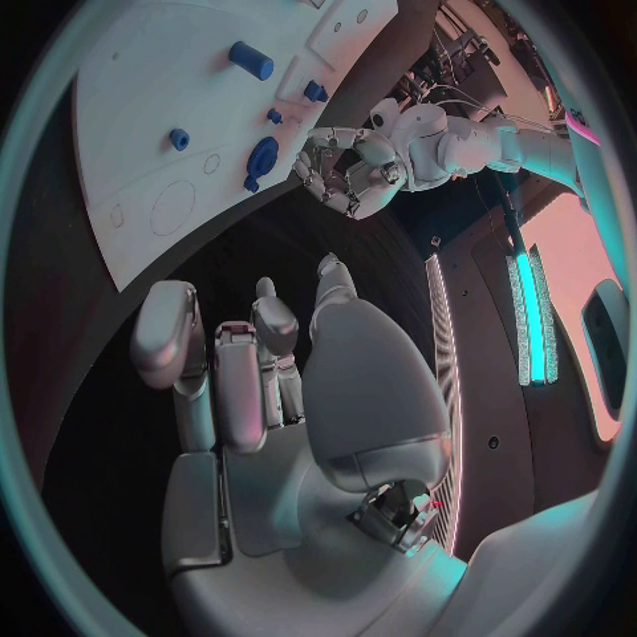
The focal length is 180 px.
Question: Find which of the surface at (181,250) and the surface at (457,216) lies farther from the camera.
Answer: the surface at (457,216)

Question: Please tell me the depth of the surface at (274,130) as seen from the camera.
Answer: 8.3 inches

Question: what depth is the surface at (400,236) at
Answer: 90.2 inches

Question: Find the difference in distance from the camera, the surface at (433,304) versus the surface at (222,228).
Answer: 81.6 inches

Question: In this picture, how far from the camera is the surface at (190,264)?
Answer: 10.7 inches

